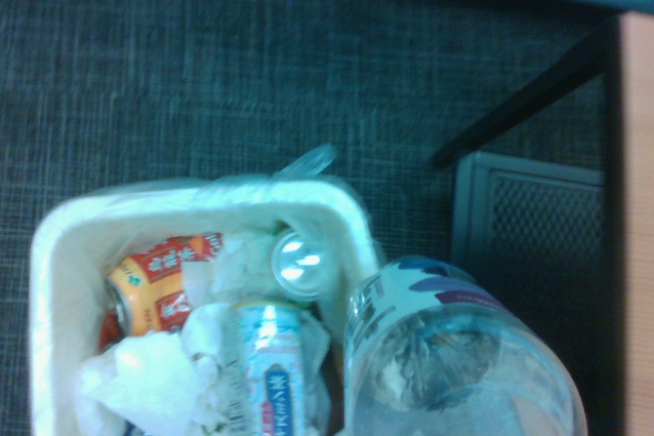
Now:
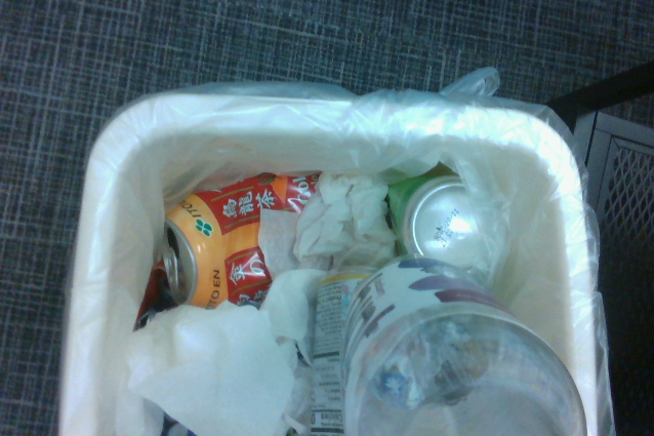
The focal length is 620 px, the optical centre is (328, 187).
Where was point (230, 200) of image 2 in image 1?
[154, 259]
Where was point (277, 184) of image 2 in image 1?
[194, 242]
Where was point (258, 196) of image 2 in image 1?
[180, 253]
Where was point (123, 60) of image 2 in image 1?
[101, 151]
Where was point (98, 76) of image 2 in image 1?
[83, 166]
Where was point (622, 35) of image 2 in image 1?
[512, 81]
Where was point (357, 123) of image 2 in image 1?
[202, 202]
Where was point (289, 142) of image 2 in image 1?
[167, 219]
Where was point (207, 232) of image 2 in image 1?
[137, 283]
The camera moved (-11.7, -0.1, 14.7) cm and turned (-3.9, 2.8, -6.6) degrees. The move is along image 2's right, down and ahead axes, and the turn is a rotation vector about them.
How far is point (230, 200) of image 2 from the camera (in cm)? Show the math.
Same point in image 1: (154, 259)
Lens distortion: small
With the camera's turn undone = (154, 259) rotated by (3.9, -2.8, 6.6) degrees = (117, 195)
Disparity in x = 117 - 230 = -113 px
Pixels from centre = 117 - 328 = -211 px
Depth = (focal length × move right - pixels from centre × move ahead) / disparity = (620 × (-11.7) - (-211) × 14.7) / (-113) = (-7254 - (-3101.7)) / (-113) = -4152.3 / (-113) = 36.7 cm
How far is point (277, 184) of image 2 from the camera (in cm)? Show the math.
Same point in image 1: (194, 242)
Lens distortion: small
With the camera's turn undone = (194, 242) rotated by (3.9, -2.8, 6.6) degrees = (159, 183)
Disparity in x = 159 - 277 = -118 px
Pixels from centre = 159 - 328 = -169 px
Depth = (focal length × move right - pixels from centre × move ahead) / disparity = (620 × (-11.7) - (-169) × 14.7) / (-118) = (-7254 - (-2484.3)) / (-118) = -4769.7 / (-118) = 40.4 cm
